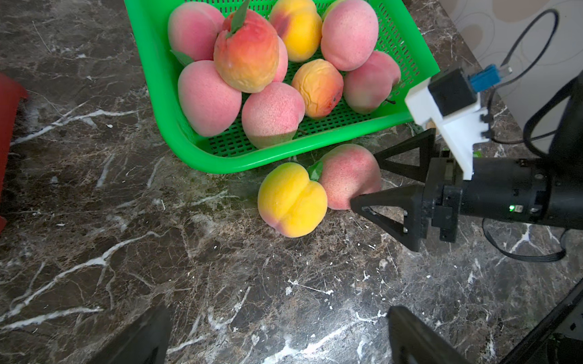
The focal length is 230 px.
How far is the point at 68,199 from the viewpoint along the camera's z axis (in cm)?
24.0

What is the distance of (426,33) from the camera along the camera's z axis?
538mm

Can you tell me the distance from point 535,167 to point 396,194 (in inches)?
4.65

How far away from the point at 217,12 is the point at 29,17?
10.03 inches

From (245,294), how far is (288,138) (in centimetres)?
18.5

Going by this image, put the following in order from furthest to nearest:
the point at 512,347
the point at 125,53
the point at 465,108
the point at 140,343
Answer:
1. the point at 512,347
2. the point at 125,53
3. the point at 465,108
4. the point at 140,343

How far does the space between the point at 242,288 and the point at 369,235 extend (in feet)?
0.642

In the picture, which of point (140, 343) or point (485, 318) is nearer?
point (140, 343)

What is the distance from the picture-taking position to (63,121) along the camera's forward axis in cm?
26.2

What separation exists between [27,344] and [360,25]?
1.575 ft

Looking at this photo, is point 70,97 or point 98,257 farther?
point 70,97

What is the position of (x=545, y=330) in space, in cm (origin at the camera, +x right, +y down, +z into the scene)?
(40.1, 22.1, 38.2)

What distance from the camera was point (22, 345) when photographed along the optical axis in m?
0.195

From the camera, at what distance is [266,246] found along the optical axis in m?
0.292

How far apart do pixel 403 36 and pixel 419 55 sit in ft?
0.129

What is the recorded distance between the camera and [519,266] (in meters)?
0.413

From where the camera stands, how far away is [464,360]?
68 mm

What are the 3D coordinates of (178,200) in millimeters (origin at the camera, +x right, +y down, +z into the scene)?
(-142, 22, 276)

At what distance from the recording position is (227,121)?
27.4 centimetres

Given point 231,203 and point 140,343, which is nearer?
point 140,343

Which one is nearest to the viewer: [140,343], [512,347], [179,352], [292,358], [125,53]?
[140,343]

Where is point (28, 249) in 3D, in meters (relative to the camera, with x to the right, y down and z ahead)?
(-0.274, 0.066, 0.216)

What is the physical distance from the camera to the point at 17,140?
9.47 inches
